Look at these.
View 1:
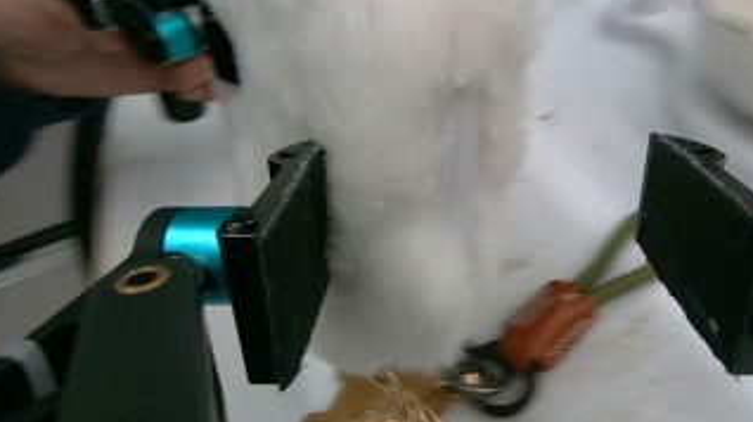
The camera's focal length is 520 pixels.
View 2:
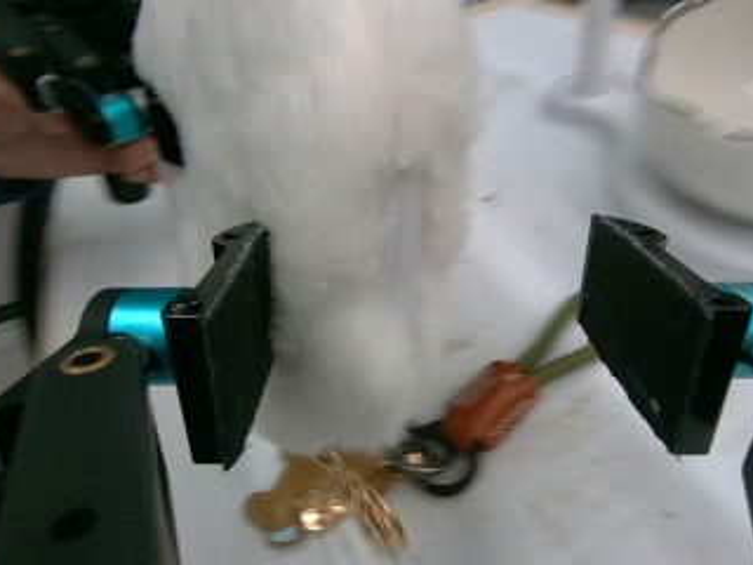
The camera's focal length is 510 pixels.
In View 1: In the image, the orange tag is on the right.
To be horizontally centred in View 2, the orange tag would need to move left.
